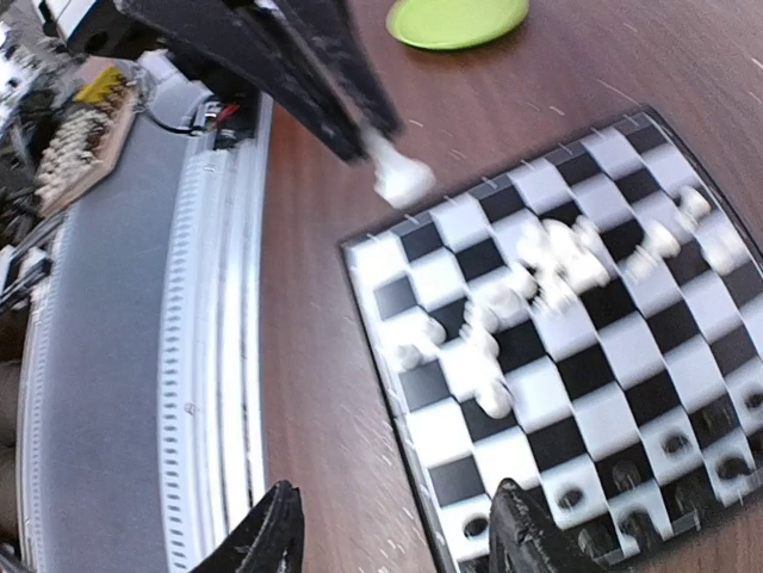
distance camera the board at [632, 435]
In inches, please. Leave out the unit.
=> 7.5
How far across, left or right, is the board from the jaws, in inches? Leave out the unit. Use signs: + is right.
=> 5.4
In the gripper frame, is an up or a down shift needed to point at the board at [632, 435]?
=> down
